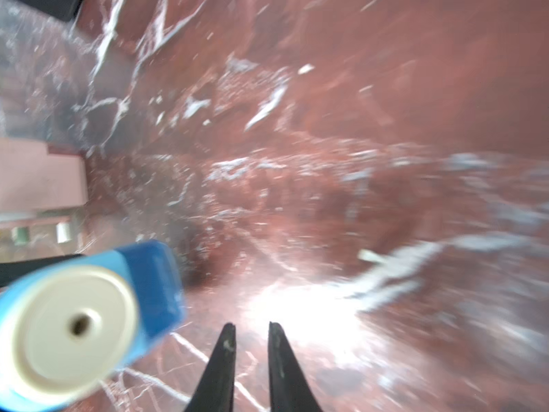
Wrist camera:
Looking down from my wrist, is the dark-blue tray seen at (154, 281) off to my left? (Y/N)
Y

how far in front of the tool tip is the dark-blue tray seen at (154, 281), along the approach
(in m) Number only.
0.044

